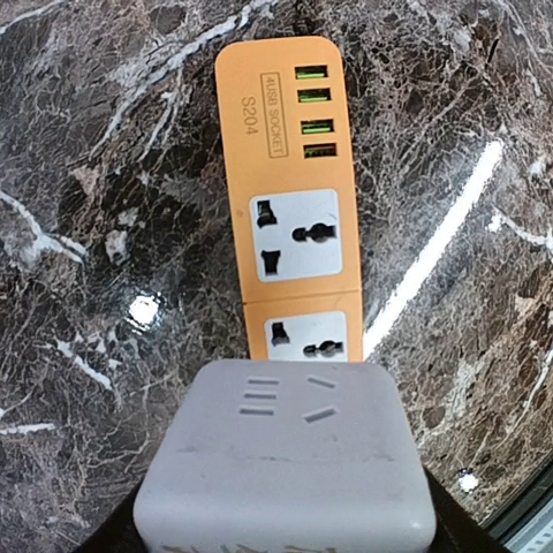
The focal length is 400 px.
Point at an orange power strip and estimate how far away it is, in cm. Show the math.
Position in the image: (283, 118)
Edge pixels: (231, 208), (355, 196)
Size in the image = √((355 - 231)² + (208 - 196)²) = 125 px
Actual size ≈ 4.8 cm
Distance = focal length × actual size / size in the image = 400 × 4.8 / 125 = 15.4 cm
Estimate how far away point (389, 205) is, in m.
0.182
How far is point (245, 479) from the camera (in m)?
0.065
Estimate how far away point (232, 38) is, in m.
0.158
